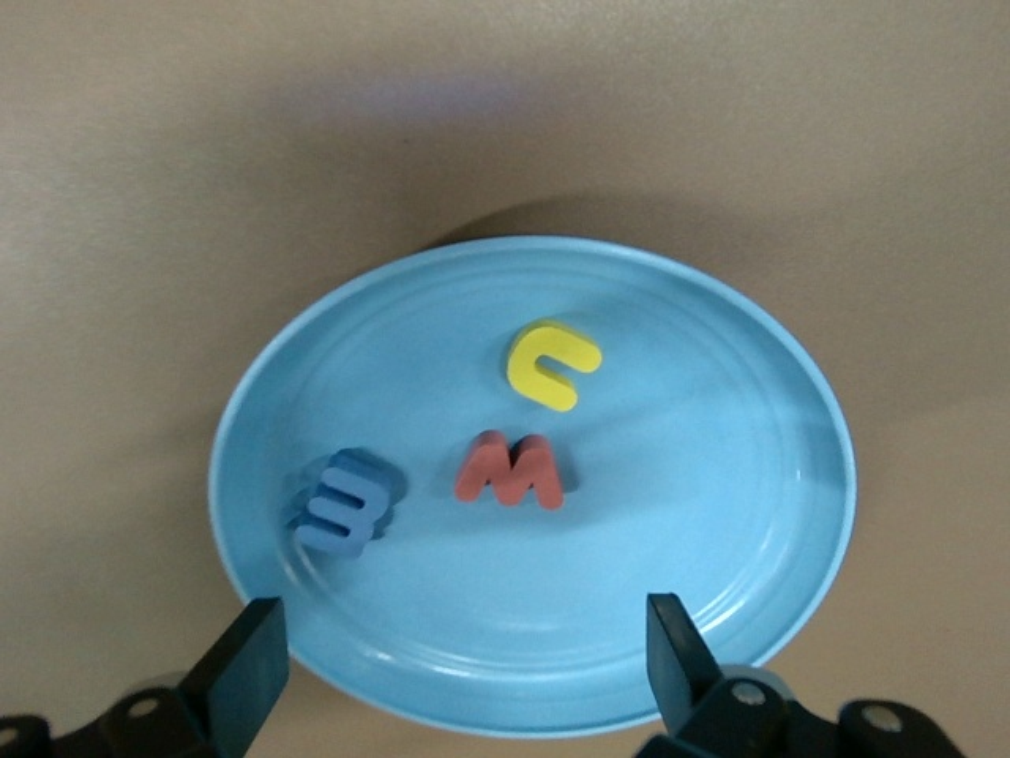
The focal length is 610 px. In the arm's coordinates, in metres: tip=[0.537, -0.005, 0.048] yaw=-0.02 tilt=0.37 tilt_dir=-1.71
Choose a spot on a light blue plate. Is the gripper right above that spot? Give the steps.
Light blue plate: at (490, 616)
Spot straight below the gripper: (479, 503)
Error right in the image ≈ 0.002 m
Error up in the image ≈ -0.060 m
Image right, in the arm's axes = (cos(yaw), sin(yaw)) = (cos(-0.02), sin(-0.02)) = (1.000, -0.020)
Image up, in the arm's axes = (-sin(yaw), cos(yaw)) = (0.020, 1.000)
Move = error right × image right + error up × image up = 0.002 × (1.000, -0.020) + (-0.060) × (0.020, 1.000) = (0.001, -0.060) m
New position = tip + move = (0.537, -0.005) + (0.001, -0.060) = (0.538, -0.065) m
Length of the move = √(0.001² + (-0.060)²) = 0.060 m
Lined up (within 0.02 m)? 0.060 ≥ 0.02, so no
